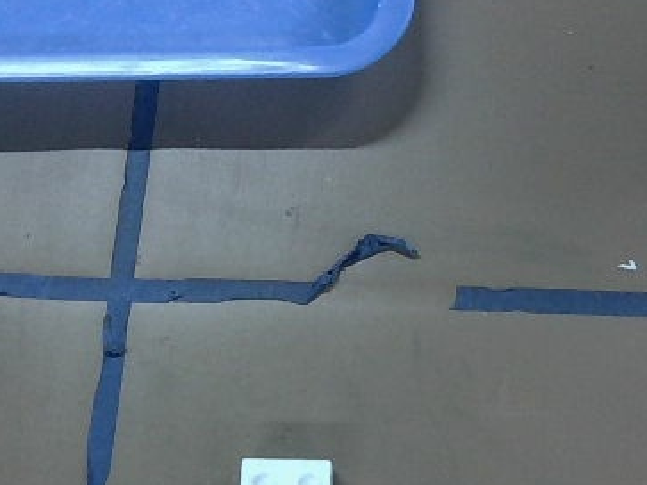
**Is it the case that point (38,32) lies farther from the camera than point (521,373)? Return a boolean.**
true

**What's the camera depth reading for point (362,320) in cm? Write numbers in words.**
thirty-two centimetres

**Work out how far point (328,204) is from point (521,373). Measure in cm. Write numbers in words.**
ten centimetres

**In terms of distance from the camera, does point (635,350) exceed point (473,4)? Return a boolean.**
false

